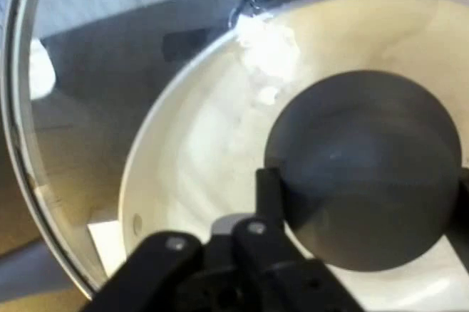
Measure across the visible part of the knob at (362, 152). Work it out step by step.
Physical span: about 6.2 cm
Edges: (331, 76), (408, 262)
Span in pixels = sqrt((408 - 331)^2 + (262 - 76)^2) = 201 px
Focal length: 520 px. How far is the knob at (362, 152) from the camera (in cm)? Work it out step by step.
Distance = focal length * physical span / span in pixels = 520 * 6.2 / 201 = 16.0 cm
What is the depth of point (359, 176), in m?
0.151
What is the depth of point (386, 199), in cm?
15.2
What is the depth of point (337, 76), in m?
0.168
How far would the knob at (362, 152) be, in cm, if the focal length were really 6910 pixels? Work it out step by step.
Distance = focal length * physical span / span in pixels = 6910 * 6.2 / 201 = 213.1 cm
